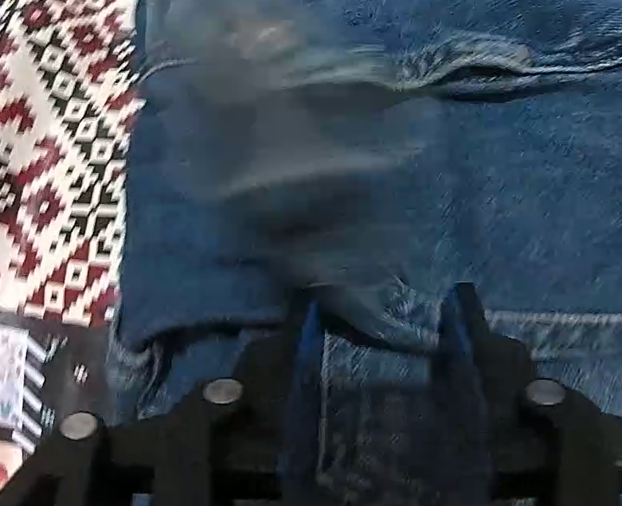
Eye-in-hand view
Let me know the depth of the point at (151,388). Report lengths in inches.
Approx. 5.8 inches
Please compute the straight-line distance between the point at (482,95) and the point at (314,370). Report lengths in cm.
Approx. 9.4 centimeters
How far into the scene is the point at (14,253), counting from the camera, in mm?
Approx. 180 millimeters
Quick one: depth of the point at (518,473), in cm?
Approx. 6.6 centimeters
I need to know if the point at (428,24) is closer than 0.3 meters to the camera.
Yes
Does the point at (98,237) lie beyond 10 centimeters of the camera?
Yes
